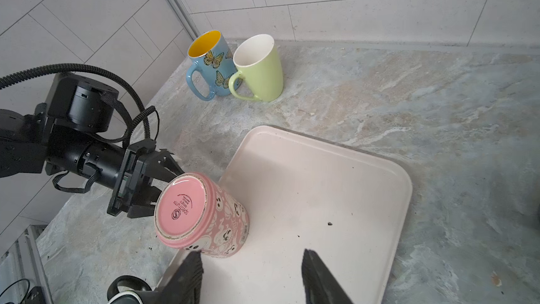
Measure the sideways offset of the green mug @ 262,84 from the jaws. Report lengths in centimeters. Digits only. Count left as positive.

-2.8

does the gripper need to shift left to line up with the pink mug @ 202,221

yes

How far should the hand move laterally to line up with the tray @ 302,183 in centimeters? Digits only. Count left as positive.

-8.5

Left or right of the claw is the blue butterfly mug @ 210,54?

left

